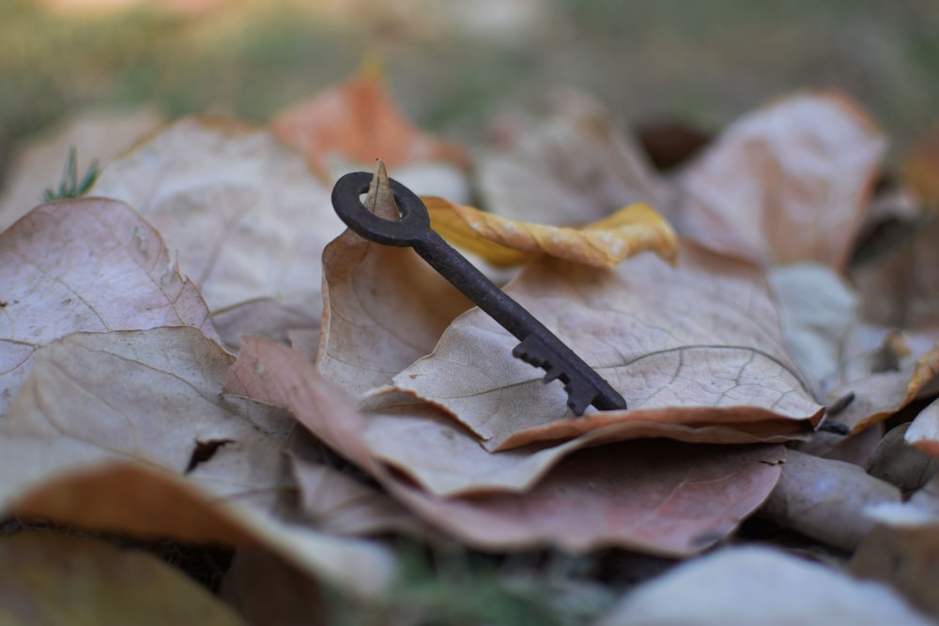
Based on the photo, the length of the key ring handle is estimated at 0.02 metres.
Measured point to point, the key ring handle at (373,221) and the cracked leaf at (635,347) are 0.06 metres apart.
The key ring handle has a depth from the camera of 0.22 metres.
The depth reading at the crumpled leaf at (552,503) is 0.20 metres.
